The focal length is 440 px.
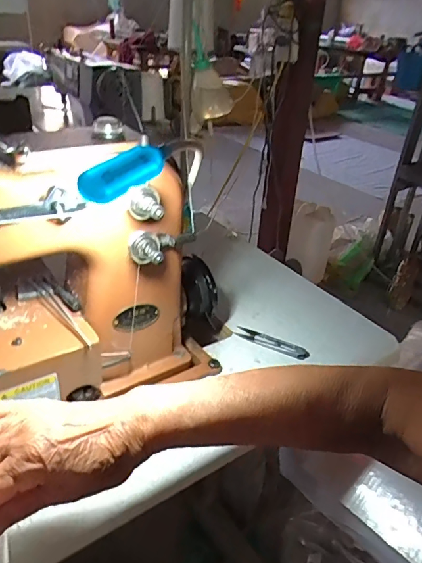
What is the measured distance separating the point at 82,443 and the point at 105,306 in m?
0.187

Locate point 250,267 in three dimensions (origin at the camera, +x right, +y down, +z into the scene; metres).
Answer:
(0.068, -0.025, 0.762)

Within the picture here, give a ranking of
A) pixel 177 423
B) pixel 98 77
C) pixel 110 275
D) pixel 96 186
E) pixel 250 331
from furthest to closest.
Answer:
pixel 98 77 > pixel 250 331 > pixel 110 275 > pixel 177 423 > pixel 96 186

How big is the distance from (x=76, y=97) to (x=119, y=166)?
1.389 m

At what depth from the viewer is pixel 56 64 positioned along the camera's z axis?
1.679 metres

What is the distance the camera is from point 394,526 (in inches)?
23.77

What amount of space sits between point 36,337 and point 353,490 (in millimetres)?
512

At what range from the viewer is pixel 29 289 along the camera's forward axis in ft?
1.616

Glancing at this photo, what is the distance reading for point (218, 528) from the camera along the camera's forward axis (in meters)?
1.023

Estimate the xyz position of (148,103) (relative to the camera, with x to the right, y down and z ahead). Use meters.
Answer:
(-0.230, -0.653, 1.605)

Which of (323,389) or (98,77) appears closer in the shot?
(323,389)

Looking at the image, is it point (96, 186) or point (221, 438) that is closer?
point (96, 186)

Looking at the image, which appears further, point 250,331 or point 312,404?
point 250,331

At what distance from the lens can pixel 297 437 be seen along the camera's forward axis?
1.137ft

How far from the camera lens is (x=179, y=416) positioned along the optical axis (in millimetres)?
330

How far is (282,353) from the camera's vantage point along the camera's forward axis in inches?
22.85

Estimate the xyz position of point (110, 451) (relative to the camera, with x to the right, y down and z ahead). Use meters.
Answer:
(-0.071, 0.120, 0.308)

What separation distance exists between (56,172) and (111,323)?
0.173 m

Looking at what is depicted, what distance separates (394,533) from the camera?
0.600m

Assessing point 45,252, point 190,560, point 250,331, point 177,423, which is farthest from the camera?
point 190,560

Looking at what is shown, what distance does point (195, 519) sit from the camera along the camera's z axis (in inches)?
40.35

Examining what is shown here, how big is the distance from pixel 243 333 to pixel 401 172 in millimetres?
1361

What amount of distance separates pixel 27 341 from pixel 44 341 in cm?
1.5
